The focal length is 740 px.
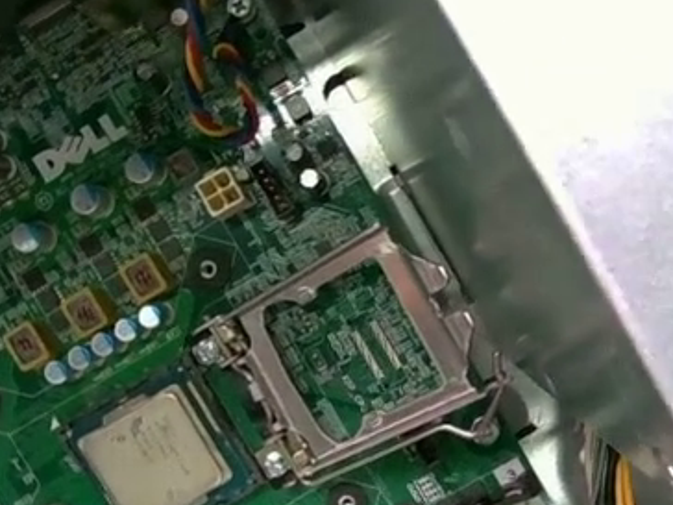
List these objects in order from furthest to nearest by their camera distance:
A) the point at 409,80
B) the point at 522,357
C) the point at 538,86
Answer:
the point at 522,357 → the point at 409,80 → the point at 538,86

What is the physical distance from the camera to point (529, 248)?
78 mm

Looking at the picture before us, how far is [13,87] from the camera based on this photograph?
0.21m

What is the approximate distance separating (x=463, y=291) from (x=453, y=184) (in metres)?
0.10

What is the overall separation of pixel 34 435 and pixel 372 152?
0.12 m

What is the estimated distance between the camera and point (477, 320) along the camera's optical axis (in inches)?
7.93

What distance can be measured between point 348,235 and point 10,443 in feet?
0.36

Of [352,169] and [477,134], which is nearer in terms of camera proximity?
[477,134]

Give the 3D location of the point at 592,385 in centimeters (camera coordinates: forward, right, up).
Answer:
(8.6, 3.1, -1.6)

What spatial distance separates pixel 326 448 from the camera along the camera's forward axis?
0.625ft

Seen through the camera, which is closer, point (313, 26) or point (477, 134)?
point (477, 134)

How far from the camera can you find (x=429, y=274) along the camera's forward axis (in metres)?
0.17

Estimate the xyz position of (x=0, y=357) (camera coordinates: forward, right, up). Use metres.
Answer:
(0.208, -0.093, -0.029)

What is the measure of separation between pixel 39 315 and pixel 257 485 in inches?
2.99

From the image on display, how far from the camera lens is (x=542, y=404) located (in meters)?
0.20

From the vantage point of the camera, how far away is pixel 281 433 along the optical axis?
0.20m

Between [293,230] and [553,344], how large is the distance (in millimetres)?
113

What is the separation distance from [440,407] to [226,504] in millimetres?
70

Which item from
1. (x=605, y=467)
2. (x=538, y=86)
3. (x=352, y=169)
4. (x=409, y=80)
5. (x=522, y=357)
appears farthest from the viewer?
(x=352, y=169)

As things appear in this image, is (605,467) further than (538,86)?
Yes

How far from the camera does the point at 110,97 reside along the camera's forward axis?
0.679 ft

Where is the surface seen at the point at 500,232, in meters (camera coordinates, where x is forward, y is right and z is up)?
(0.091, 0.021, 0.003)

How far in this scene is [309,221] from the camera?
0.660 feet
